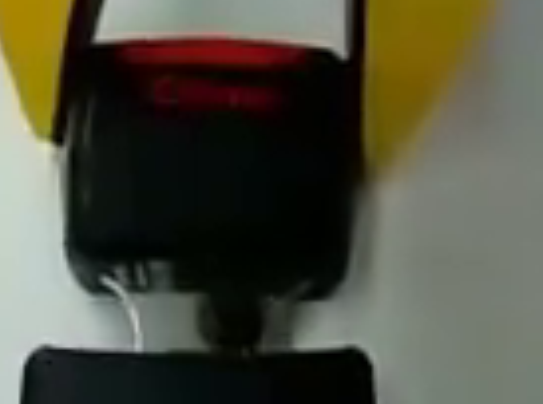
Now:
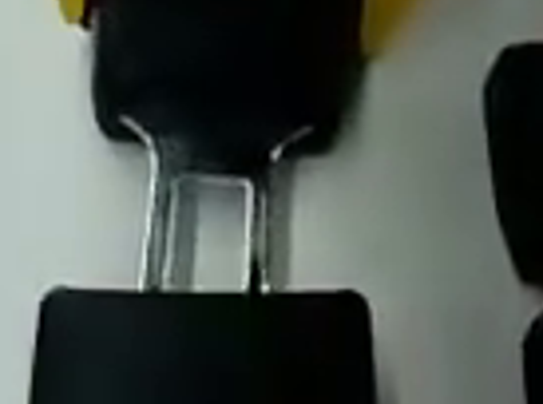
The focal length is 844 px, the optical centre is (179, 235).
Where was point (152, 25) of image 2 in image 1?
moved
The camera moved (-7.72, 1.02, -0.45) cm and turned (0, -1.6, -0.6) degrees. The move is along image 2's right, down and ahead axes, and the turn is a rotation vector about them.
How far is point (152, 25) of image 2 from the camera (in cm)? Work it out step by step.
Match in image 1: it moved, so can't triangulate
Depth ~ 16.5 cm
